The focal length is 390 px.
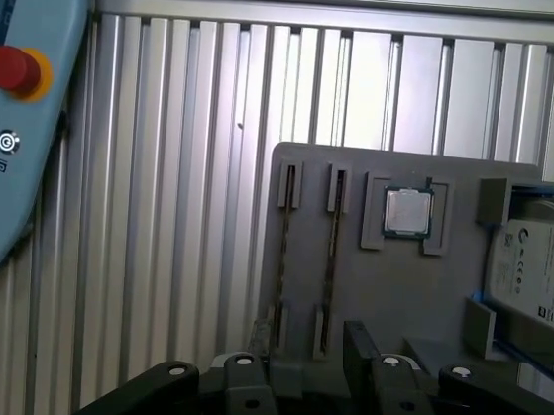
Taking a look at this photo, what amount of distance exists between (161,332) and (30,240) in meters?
0.131

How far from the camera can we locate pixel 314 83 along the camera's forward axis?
12.00 inches

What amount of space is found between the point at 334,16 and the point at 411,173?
0.445ft

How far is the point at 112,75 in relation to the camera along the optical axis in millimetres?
312

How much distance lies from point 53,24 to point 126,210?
0.461ft

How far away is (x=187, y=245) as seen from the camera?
0.314m

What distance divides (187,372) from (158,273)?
22.6 centimetres

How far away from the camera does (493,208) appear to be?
10.77 inches

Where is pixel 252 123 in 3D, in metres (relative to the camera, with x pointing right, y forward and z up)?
(-0.019, 0.308, 0.066)

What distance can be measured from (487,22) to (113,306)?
14.60 inches

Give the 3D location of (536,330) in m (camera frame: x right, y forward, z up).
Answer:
(0.157, 0.233, -0.074)

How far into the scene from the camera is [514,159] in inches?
11.81

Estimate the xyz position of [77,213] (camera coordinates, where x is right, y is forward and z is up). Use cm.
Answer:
(-16.2, 31.7, -0.5)

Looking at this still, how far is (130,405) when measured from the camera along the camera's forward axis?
0.088 metres

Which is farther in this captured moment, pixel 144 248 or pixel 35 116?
pixel 144 248

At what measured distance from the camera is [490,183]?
0.922ft

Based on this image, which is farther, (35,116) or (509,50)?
(509,50)

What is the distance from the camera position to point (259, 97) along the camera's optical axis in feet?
1.008

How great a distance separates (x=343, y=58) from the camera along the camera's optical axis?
0.999ft

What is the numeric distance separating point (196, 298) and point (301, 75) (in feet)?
0.642
